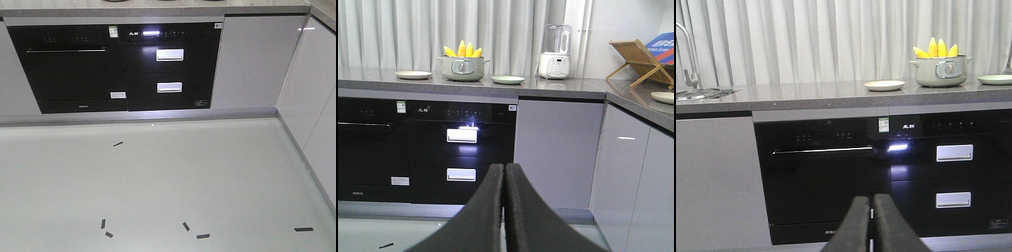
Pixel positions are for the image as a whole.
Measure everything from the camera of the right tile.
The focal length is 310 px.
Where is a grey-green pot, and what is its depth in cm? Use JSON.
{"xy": [940, 70], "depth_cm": 139.1}
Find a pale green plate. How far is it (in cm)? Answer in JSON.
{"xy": [999, 79], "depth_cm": 143.5}
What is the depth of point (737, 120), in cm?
132.8
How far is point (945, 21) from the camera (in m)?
1.847
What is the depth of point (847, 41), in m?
1.865
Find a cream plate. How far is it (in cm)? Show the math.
Location: (885, 86)
Edges: (864, 86), (903, 86)
Apparent span = 903 − 864 = 39 px
Actual span ≈ 18.1 cm
Distance from the camera = focal length × actual span / apparent span = 310 × 18.1 / 39 = 143.9 cm
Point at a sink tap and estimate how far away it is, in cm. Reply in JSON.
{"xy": [693, 77], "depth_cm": 173.9}
